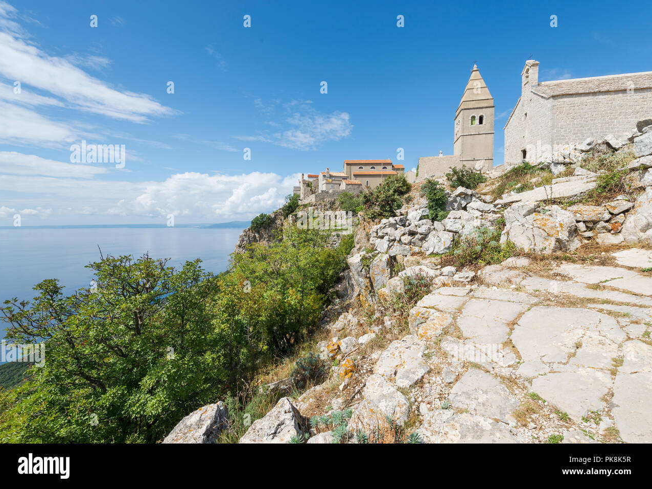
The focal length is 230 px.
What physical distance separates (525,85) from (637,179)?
13.0 meters

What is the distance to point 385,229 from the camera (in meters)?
11.8

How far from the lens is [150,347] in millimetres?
7473

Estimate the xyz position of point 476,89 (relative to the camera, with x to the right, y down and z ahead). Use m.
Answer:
(14.87, -15.35, 23.25)

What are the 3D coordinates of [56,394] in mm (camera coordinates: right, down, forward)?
(-7292, 4063, 6298)

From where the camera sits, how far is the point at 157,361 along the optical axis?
719 centimetres

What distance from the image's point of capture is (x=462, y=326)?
4698 mm

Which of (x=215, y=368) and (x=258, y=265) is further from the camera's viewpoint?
(x=258, y=265)

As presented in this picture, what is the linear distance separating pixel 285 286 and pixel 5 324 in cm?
1159

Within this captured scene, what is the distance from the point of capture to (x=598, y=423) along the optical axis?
8.01 ft

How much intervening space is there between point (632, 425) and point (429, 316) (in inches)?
118

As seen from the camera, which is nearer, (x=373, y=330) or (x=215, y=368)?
(x=373, y=330)

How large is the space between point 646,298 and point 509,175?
1068cm

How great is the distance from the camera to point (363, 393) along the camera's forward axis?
3925mm

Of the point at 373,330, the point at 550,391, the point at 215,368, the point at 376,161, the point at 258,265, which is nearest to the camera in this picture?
the point at 550,391

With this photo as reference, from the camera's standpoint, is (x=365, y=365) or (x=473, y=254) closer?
(x=365, y=365)

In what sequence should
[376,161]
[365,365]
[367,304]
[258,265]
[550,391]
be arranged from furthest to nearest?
[376,161] > [258,265] > [367,304] > [365,365] > [550,391]

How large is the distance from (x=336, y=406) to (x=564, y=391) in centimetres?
316

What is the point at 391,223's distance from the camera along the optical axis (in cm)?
1191

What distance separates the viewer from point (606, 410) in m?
2.55

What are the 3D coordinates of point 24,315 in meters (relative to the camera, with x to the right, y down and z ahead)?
(-8.35, 1.95, 6.44)

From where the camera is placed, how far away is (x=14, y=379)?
26.6 meters

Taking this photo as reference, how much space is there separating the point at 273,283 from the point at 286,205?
26.1 meters
